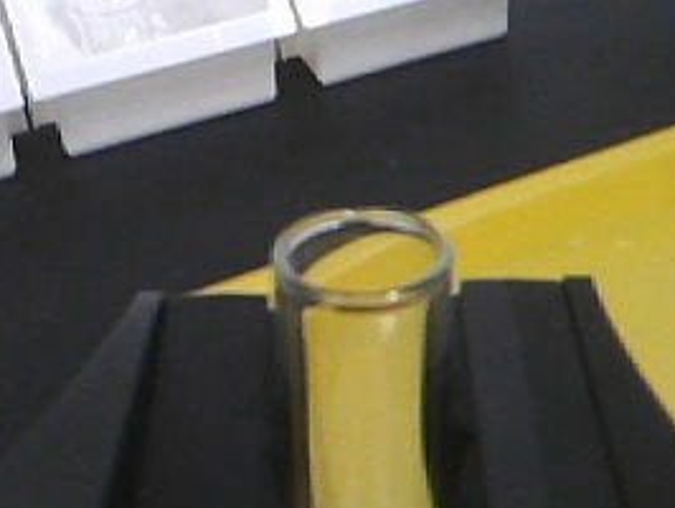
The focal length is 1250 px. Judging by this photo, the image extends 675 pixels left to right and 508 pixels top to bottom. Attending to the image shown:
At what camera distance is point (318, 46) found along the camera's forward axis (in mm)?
739

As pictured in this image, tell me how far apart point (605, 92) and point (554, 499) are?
659 mm

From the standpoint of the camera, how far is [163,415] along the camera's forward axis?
10.1 cm

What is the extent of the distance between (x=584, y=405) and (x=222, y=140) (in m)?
0.637

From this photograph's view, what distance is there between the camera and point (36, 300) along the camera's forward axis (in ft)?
2.051

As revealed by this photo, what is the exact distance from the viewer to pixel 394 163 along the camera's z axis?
685 mm

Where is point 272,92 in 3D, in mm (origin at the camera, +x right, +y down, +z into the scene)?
(-39, -97, 751)

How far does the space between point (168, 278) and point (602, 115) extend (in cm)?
26.2

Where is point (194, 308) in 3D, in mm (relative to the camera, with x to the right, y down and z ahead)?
(-13, 5, 116)

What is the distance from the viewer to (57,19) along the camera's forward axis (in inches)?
33.93

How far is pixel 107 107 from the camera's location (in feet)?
2.333

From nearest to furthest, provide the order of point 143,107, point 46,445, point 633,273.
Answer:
point 46,445
point 633,273
point 143,107

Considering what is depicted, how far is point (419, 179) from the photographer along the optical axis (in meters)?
0.671

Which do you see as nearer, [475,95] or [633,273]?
[633,273]

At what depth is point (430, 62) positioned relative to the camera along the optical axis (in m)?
0.774

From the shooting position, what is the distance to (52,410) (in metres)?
0.099

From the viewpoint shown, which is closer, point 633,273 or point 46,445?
point 46,445

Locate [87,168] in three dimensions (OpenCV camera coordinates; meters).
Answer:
(-0.142, -0.048, 0.716)

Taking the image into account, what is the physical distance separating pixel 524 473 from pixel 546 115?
637 millimetres

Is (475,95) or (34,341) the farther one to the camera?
(475,95)

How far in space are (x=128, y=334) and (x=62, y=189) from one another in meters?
0.608

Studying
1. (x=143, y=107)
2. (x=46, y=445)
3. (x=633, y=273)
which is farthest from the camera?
(x=143, y=107)

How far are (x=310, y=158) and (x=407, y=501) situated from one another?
0.596m
